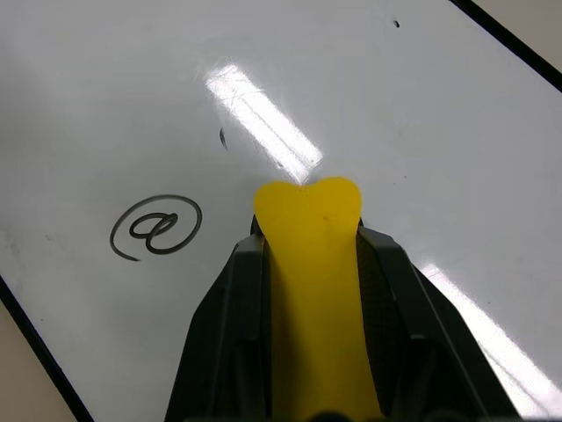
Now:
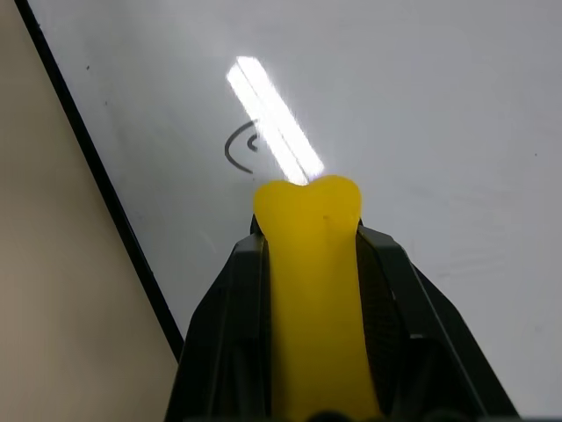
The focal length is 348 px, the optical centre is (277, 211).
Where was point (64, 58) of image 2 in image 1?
out of view
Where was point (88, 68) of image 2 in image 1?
out of view
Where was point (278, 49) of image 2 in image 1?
[145, 126]
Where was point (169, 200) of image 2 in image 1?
[68, 304]
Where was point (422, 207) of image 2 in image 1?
hidden
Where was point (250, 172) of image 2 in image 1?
[139, 259]
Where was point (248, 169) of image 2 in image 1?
[137, 256]
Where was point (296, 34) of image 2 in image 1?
[160, 106]
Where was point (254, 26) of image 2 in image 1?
[118, 108]
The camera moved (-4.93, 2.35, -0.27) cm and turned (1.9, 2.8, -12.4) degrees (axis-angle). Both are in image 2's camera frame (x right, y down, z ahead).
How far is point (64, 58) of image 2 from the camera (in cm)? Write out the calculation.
In image 1: out of view, so can't triangulate
Depth by eye ~ 13.0 cm
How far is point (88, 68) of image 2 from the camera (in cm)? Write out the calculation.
In image 1: out of view, so can't triangulate
Depth by eye ~ 12.9 cm
